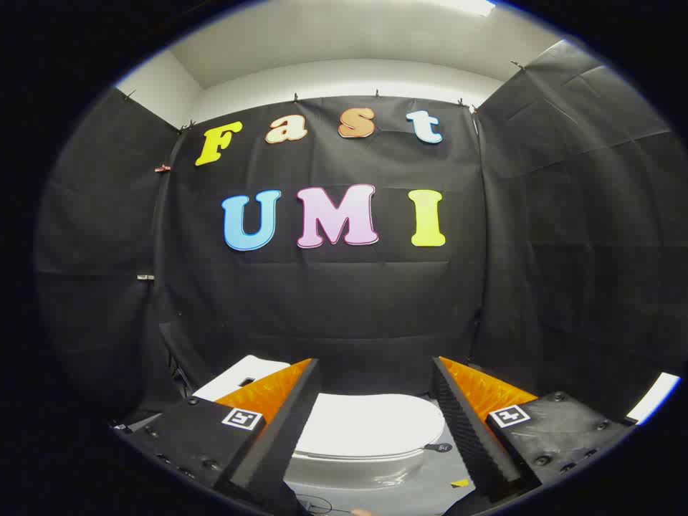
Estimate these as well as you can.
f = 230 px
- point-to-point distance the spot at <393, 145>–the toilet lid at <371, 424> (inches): 54.5
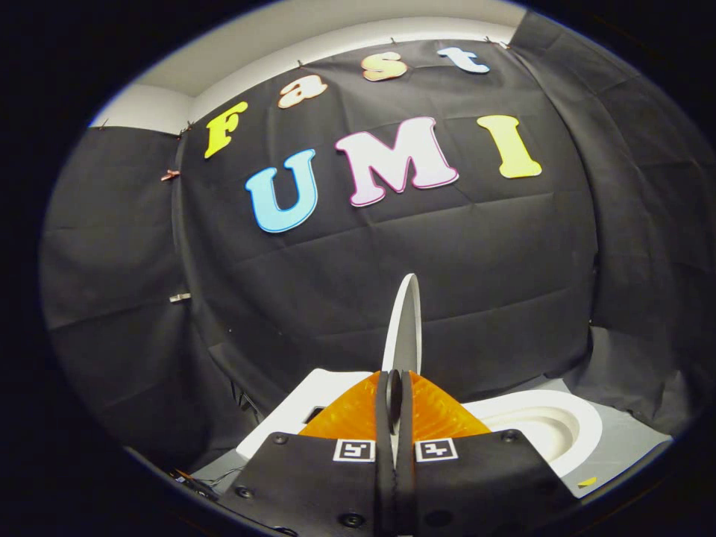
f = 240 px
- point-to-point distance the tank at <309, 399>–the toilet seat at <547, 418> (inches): 19.5
